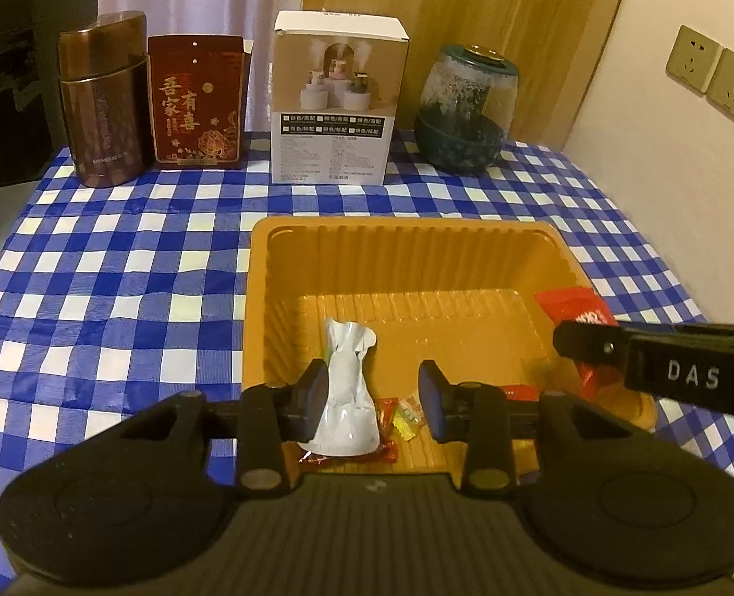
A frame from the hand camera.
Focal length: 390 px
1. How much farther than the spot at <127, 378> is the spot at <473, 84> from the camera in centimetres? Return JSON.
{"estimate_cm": 15.1}
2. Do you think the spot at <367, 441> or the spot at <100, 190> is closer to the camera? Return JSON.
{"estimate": "spot at <367, 441>"}
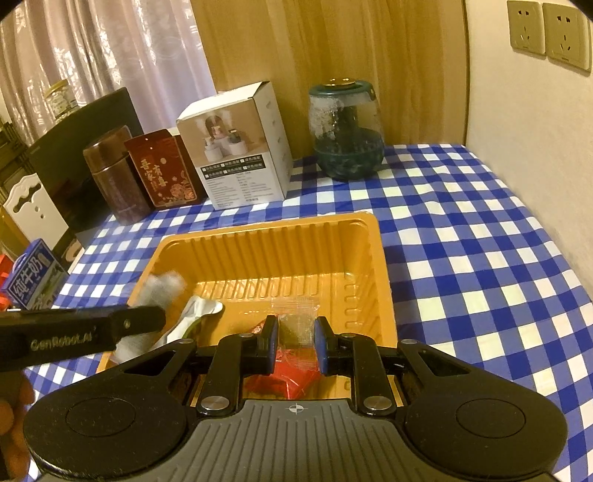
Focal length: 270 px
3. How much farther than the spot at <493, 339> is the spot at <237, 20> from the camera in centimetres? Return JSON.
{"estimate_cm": 12.9}
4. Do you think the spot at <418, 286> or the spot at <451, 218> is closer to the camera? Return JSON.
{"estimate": "spot at <418, 286>"}
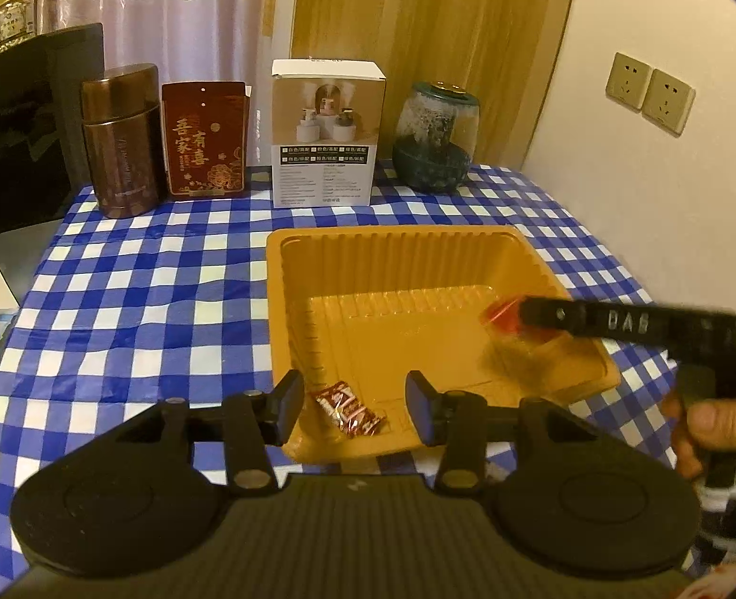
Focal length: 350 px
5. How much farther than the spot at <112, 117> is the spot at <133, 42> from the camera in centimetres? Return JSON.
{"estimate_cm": 49.6}
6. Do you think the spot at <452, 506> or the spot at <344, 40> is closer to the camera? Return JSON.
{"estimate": "spot at <452, 506>"}
